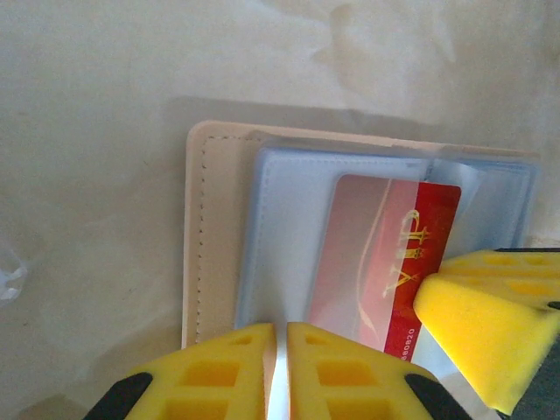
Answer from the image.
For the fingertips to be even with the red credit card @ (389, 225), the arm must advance 2.2 centimeters.
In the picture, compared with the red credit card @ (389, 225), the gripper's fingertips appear lower.
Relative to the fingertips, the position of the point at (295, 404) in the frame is lower.
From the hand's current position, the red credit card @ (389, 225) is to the right.
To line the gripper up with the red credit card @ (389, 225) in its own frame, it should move 3.4 centimeters to the right and 2.4 centimeters up.
